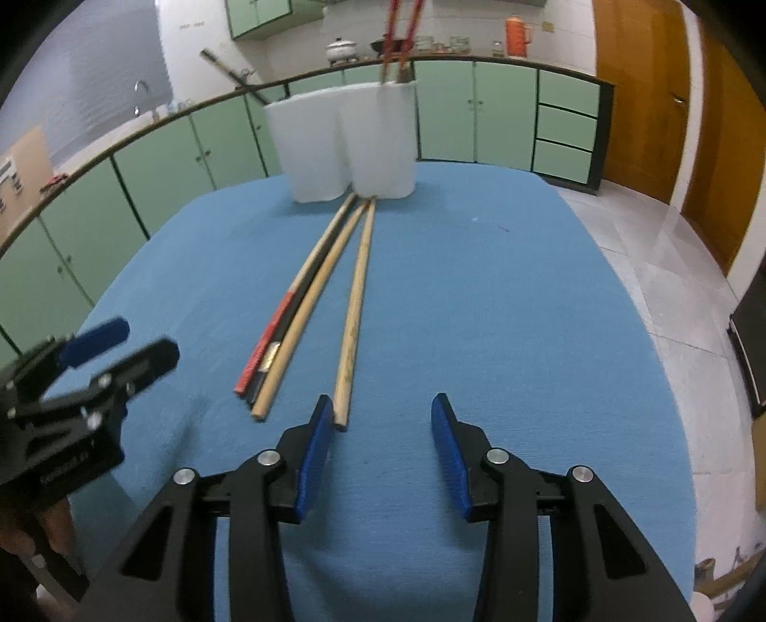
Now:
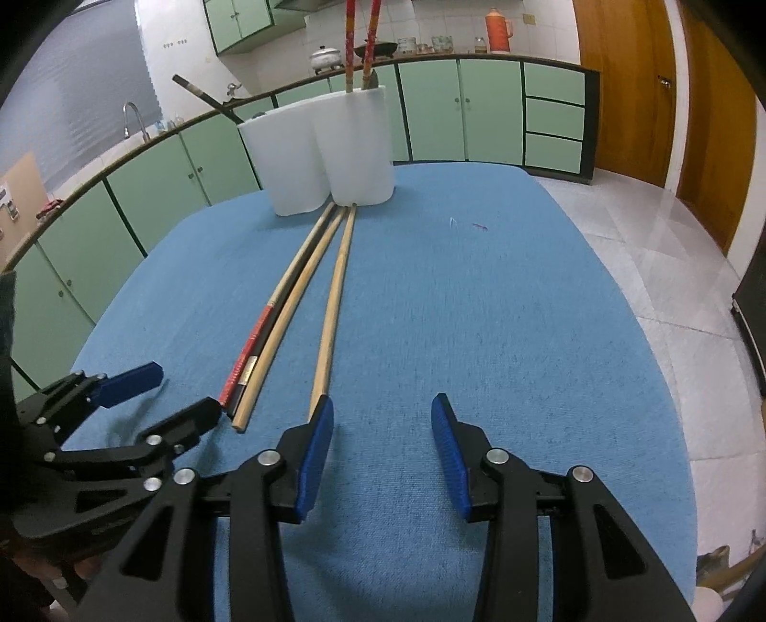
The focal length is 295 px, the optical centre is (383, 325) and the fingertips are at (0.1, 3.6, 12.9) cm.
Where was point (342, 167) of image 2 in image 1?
[366, 158]
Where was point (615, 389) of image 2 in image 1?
[623, 394]
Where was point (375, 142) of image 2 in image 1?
[401, 136]
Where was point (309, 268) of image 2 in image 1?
[332, 256]
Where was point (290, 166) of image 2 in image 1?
[312, 153]
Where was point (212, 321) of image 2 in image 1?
[227, 304]
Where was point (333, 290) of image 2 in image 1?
[356, 280]
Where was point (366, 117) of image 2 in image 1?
[395, 110]
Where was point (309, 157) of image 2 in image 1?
[332, 146]
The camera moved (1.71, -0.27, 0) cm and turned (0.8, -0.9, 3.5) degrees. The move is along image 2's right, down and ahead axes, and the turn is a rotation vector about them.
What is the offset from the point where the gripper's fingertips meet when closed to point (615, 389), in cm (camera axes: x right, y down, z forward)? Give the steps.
Same point in image 1: (623, 394)
Lens distortion: too large to triangulate
Depth ≈ 11.2 cm
Right of the camera ≈ 11.8 cm
Down from the camera ≈ 3.3 cm
Offset = (right, down, depth) − fingertips = (11.8, 3.3, 11.2) − (0.1, 3.6, 12.9) = (11.7, -0.3, -1.7) cm
Would closing now pinch that exact spot? no
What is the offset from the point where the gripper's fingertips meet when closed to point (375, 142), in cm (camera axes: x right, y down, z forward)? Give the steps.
Same point in image 1: (401, 136)
Lens distortion: too large to triangulate
Depth ≈ 22.6 cm
Right of the camera ≈ -0.7 cm
Down from the camera ≈ -16.4 cm
Offset = (right, down, depth) − fingertips = (-0.7, -16.4, 22.6) − (0.1, 3.6, 12.9) = (-0.8, -20.0, 9.7) cm
Would closing now pinch that exact spot? no
